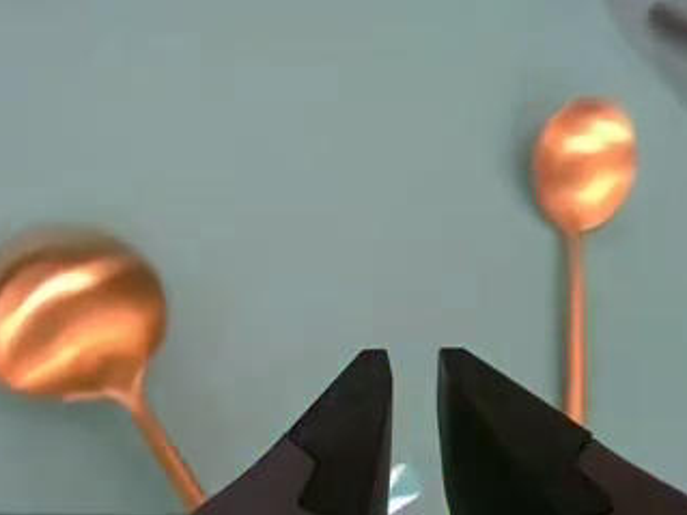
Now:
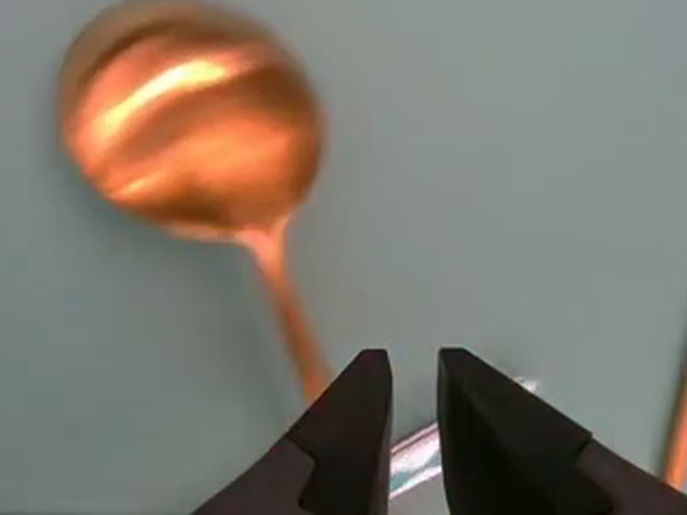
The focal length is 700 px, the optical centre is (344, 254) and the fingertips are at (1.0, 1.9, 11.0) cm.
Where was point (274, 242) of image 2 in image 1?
[133, 395]
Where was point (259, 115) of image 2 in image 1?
[119, 305]
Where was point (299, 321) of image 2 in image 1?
[168, 451]
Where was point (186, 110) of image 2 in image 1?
[63, 312]
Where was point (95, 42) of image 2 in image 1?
out of view
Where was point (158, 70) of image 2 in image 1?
[37, 286]
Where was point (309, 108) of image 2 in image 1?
[158, 292]
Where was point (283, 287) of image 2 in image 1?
[150, 427]
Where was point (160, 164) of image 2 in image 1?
[48, 355]
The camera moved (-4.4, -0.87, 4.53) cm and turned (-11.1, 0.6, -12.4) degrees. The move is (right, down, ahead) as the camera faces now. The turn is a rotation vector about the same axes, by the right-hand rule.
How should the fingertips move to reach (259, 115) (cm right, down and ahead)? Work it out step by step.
Match in image 1: (119, 305)
Lens distortion: small
Corrected for the turn = (119, 305) rotated by (11.1, -0.6, 12.4) degrees = (117, 119)
Shift in x = 117 - 259 = -142 px
Pixels from centre = 117 - 344 = -227 px
Depth = (focal length * move right - pixels from centre * move ahead) / shift = (700 * (-4.4) - (-227) * 4.53) / (-142) = (-3080 - (-1028.31)) / (-142) = -2051.69 / (-142) = 14.4 cm
Right of the camera = (x - centre x) * depth / focal length = (259 - 344) * 14.4 / 700 = -1.7 cm
Down from the camera = (y - centre y) * depth / focal length = (115 - 254) * 14.4 / 700 = -2.9 cm
From the fingertips = (right, down, depth) - fingertips = (-1.7, -2.9, 14.4) - (1.0, 1.9, 11.0) = (-2.7, -4.8, 3.4) cm
Between the fingers? no
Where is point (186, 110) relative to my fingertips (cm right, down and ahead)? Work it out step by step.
Match in image 1: (63, 312)
Lens distortion: small
Corrected for the turn = (63, 312) rotated by (11.1, -0.6, 12.4) degrees = (60, 113)
Shift in x = 60 - 186 = -126 px
Pixels from centre = 60 - 344 = -284 px
Depth = (focal length * move right - pixels from centre * move ahead) / shift = (700 * (-4.4) - (-284) * 4.53) / (-126) = (-3080 - (-1286.52)) / (-126) = -1793.48 / (-126) = 14.2 cm
Right of the camera = (x - centre x) * depth / focal length = (186 - 344) * 14.2 / 700 = -3.2 cm
Down from the camera = (y - centre y) * depth / focal length = (110 - 254) * 14.2 / 700 = -2.9 cm
From the fingertips = (right, down, depth) - fingertips = (-3.2, -2.9, 14.2) - (1.0, 1.9, 11.0) = (-4.2, -4.8, 3.2) cm
Between the fingers? no
